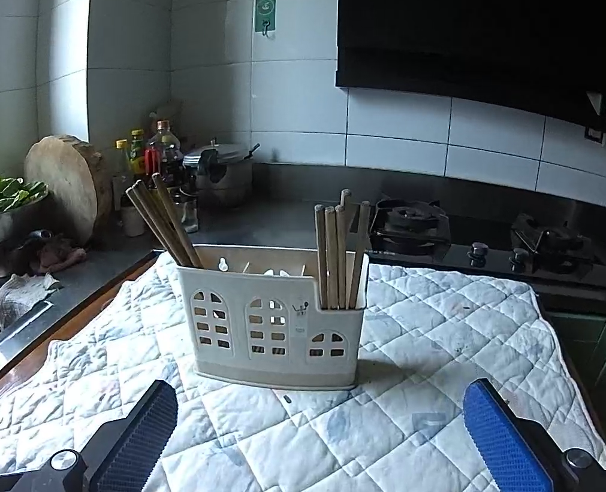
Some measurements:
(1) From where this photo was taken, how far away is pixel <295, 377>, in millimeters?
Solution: 385 mm
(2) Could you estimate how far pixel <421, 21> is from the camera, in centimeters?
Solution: 88.7 cm
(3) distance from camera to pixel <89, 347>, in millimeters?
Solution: 434 mm
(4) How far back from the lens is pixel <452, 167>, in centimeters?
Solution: 110.3 cm
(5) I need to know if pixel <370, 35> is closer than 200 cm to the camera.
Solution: yes
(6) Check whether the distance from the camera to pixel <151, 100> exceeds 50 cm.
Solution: yes
